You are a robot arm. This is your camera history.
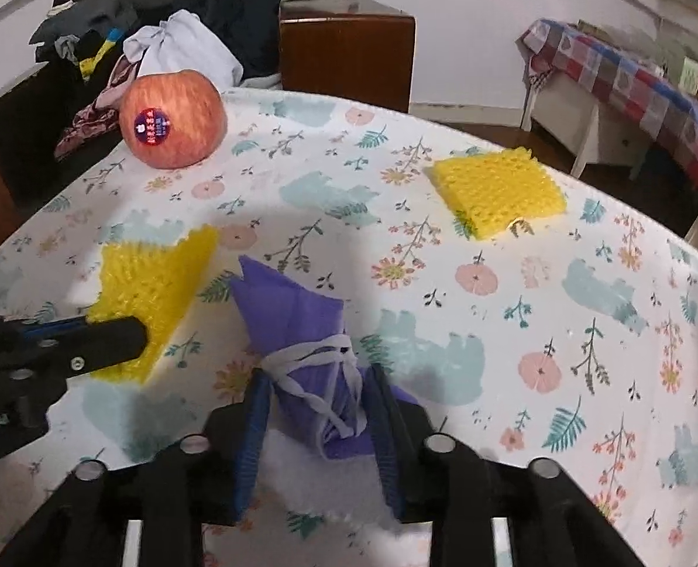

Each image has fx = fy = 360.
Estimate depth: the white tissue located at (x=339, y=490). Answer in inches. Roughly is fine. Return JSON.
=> {"result_in": 4}
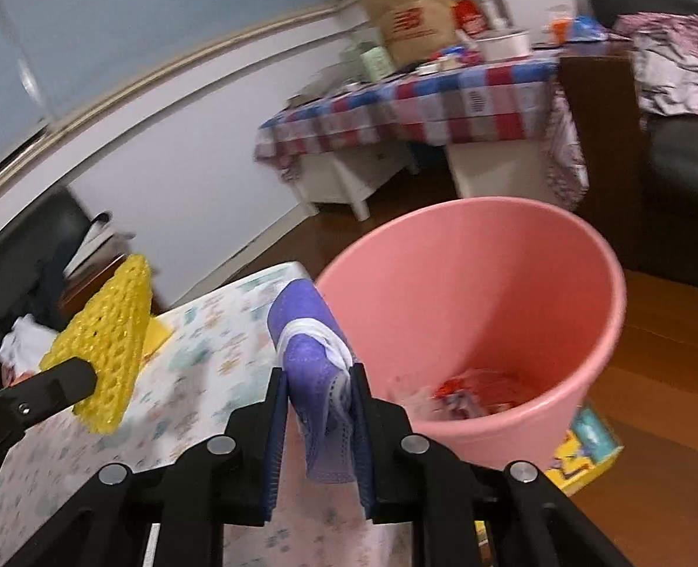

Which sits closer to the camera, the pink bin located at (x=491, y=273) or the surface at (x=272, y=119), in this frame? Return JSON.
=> {"result": "pink bin located at (x=491, y=273)"}
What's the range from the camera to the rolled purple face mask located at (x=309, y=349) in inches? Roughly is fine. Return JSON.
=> {"result_in": 5}
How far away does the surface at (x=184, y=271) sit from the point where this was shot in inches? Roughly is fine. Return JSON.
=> {"result_in": 57}
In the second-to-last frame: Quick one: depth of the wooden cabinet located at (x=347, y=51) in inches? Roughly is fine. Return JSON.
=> {"result_in": 16}
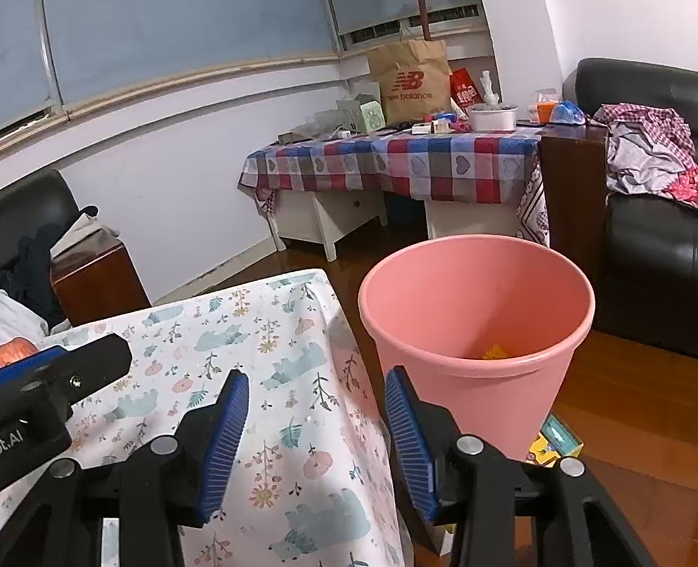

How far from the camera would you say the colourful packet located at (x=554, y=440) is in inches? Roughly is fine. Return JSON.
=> {"result_in": 15}
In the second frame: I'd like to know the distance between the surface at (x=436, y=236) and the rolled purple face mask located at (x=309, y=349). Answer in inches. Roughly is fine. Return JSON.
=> {"result_in": 9}
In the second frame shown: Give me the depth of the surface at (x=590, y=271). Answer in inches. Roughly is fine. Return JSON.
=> {"result_in": 8}
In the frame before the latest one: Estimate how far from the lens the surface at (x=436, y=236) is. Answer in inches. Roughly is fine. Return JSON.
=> {"result_in": 13}
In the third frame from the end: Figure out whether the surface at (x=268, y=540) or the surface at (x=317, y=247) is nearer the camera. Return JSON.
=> {"result": "surface at (x=268, y=540)"}
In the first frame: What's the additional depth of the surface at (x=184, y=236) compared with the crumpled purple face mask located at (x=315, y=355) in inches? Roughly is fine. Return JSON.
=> {"result_in": 3}
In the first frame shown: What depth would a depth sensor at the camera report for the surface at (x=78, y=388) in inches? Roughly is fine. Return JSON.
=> {"result_in": 5}
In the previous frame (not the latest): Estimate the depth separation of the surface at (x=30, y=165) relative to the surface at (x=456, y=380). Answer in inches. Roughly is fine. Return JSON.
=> {"result_in": 18}
